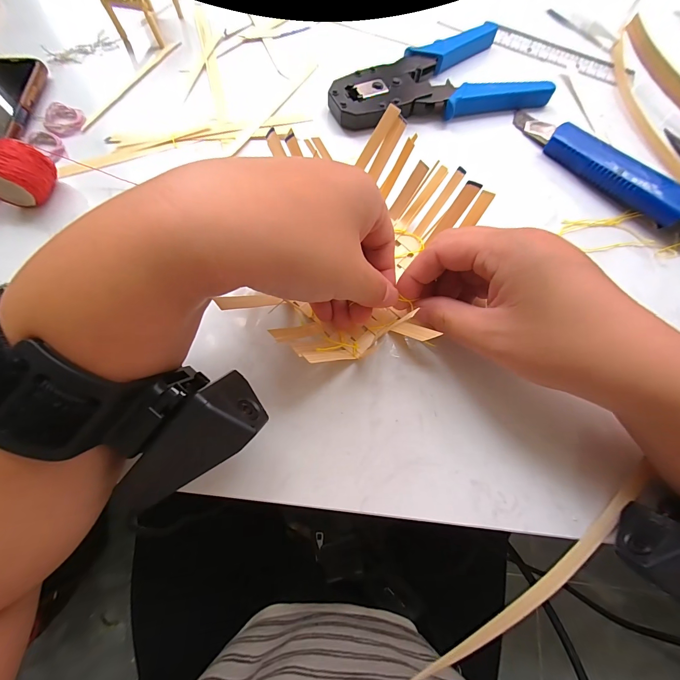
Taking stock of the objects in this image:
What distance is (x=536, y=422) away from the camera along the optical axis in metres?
0.20

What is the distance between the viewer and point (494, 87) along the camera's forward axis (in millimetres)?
272

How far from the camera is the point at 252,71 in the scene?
0.959 feet

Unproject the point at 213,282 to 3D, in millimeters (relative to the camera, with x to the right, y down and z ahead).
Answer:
(-41, -19, 104)

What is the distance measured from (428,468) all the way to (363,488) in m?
0.04

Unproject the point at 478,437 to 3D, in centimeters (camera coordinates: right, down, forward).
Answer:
(8.3, 5.9, 19.2)

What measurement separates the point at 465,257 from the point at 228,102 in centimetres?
25.6

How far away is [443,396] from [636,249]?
19.6cm

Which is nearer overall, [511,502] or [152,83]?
[511,502]

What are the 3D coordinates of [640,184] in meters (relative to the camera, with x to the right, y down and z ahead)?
(0.224, -0.116, 0.238)

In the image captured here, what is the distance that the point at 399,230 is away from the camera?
0.24 meters

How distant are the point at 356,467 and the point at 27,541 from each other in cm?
14.5

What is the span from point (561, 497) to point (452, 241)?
0.519 feet

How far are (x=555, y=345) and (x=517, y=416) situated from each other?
0.07 metres

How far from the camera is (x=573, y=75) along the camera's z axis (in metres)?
0.30

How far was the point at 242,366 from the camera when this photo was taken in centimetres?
20.1

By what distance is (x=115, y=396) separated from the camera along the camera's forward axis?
115mm

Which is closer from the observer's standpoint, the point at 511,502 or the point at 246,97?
the point at 511,502

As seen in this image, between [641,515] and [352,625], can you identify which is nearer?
[641,515]

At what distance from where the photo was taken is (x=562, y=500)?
182 millimetres

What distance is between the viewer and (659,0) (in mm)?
356

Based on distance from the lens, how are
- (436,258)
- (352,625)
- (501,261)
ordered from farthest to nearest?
(352,625)
(436,258)
(501,261)

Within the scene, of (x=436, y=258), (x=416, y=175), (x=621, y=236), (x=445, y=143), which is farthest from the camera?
(x=445, y=143)
